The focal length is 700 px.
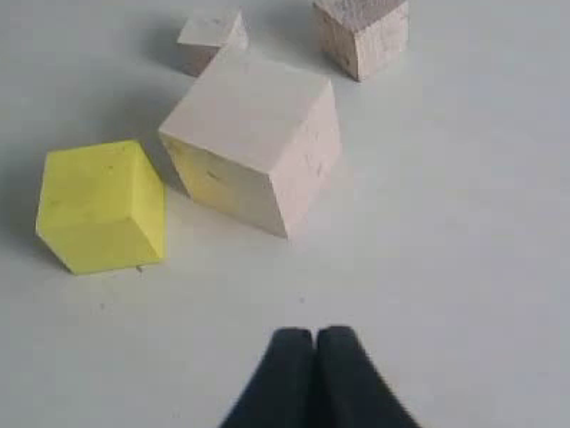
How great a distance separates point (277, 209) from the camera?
0.433 meters

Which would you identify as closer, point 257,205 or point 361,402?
point 361,402

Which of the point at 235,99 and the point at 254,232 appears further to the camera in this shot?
the point at 254,232

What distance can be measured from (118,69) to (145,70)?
0.95 inches

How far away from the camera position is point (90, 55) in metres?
0.592

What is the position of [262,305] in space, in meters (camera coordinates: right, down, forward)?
(-0.014, 0.057, 0.444)

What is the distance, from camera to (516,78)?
1.658 feet

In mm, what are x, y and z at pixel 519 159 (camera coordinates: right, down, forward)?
(157, -36, 469)

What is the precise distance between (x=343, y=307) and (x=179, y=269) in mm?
112

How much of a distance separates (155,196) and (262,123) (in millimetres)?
101

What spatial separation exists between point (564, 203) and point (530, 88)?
99 mm

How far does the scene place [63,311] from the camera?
0.467 meters

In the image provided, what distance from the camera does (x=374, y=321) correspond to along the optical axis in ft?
1.395

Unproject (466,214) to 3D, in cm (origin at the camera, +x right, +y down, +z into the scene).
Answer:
(11.7, 0.0, 45.3)

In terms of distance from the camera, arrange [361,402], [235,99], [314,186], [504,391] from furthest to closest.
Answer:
[314,186] → [235,99] → [504,391] → [361,402]

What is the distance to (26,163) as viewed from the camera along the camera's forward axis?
1.772 ft

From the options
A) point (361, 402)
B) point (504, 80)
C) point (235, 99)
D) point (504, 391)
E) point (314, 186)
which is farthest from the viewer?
point (504, 80)

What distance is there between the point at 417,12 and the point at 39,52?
31.8 centimetres

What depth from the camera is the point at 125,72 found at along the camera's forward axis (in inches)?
22.58

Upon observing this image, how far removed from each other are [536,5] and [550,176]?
0.531 ft

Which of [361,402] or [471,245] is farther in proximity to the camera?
[471,245]

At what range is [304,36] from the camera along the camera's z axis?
56.2 cm

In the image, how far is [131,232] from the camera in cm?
43.5
